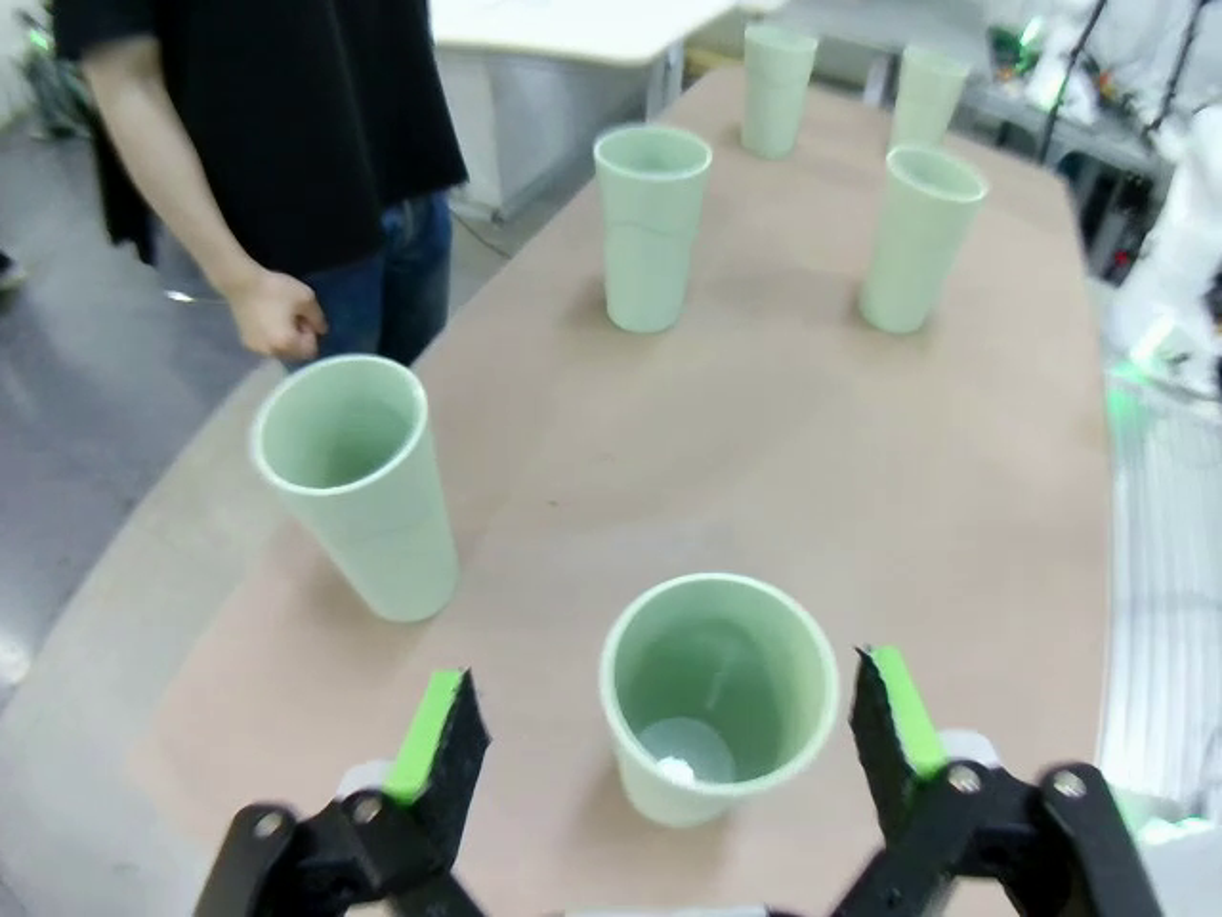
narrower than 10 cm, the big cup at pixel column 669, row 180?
yes
